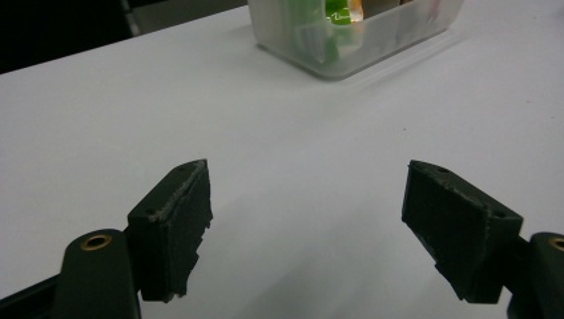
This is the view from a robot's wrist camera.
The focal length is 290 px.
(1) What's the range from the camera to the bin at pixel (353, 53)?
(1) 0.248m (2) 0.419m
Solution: 1
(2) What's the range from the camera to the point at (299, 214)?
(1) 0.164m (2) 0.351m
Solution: 1
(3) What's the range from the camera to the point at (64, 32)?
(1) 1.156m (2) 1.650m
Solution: 1
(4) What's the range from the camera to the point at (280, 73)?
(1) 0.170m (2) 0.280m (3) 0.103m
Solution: 2
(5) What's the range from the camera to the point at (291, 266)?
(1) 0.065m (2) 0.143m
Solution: 2
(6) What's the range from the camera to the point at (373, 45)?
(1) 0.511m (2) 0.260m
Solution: 2
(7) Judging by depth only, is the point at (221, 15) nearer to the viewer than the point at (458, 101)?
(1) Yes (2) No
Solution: 2
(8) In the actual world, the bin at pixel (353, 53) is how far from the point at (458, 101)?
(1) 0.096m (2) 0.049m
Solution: 1
